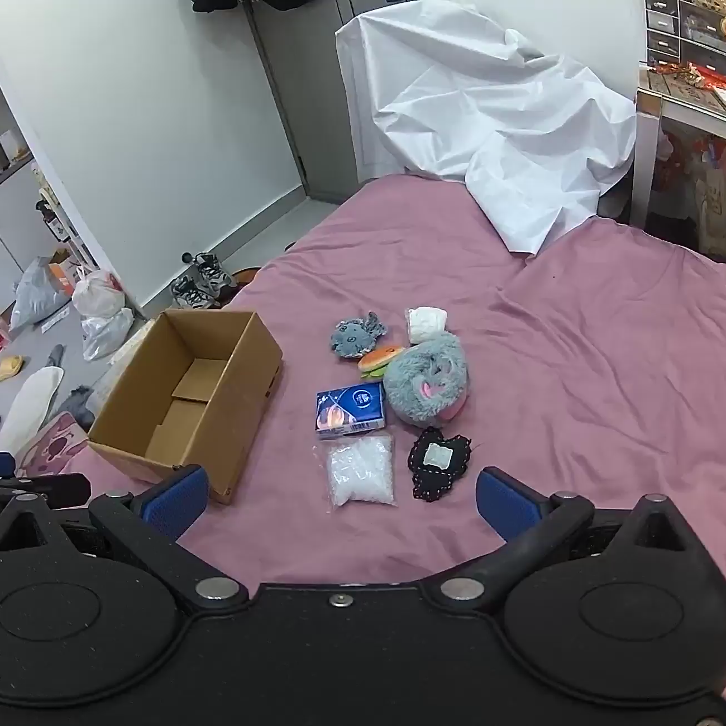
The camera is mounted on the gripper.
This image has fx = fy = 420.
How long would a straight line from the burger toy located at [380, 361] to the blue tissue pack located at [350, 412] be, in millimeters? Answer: 61
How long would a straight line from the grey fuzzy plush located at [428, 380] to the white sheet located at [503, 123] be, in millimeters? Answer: 631
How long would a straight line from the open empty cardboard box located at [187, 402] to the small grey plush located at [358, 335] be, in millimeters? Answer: 235
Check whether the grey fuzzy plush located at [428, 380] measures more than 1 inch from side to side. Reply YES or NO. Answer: YES
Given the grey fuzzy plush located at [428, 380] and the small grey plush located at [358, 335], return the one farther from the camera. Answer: small grey plush
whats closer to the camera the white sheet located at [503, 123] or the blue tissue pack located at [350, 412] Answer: blue tissue pack
